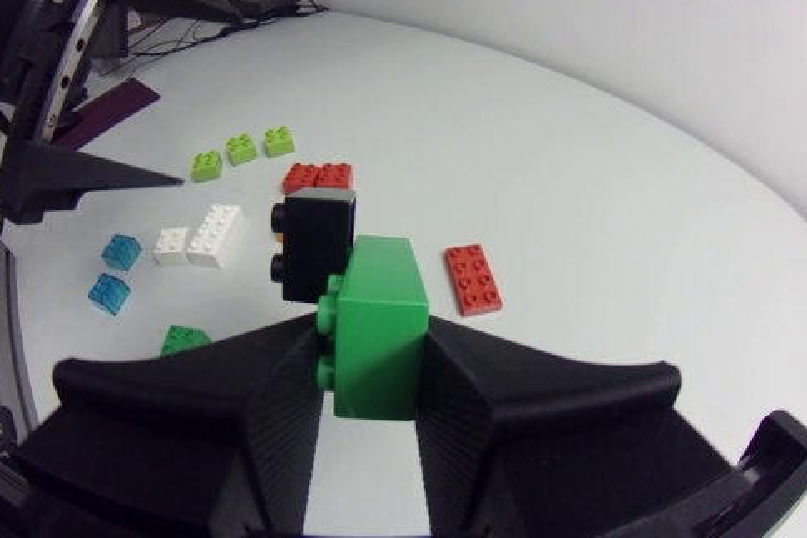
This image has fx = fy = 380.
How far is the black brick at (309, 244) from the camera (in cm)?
10.9
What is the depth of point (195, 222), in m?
0.369
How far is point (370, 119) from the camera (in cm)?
48.7
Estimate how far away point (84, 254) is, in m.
0.343
